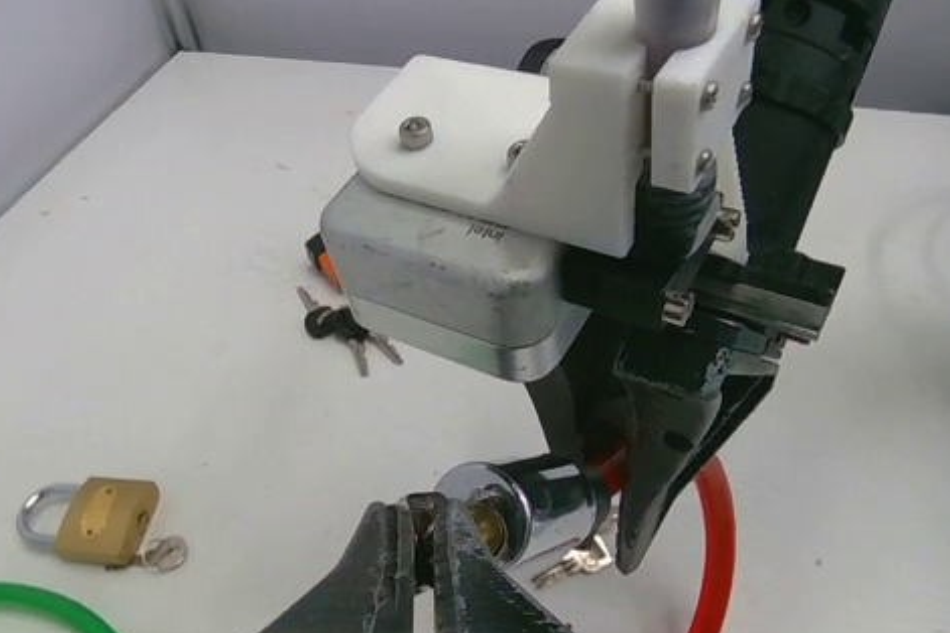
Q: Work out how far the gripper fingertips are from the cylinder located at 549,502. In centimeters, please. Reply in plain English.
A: Distance is 3.6 centimeters.
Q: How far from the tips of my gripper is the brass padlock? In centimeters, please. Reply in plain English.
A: 31.4 centimeters, roughly.
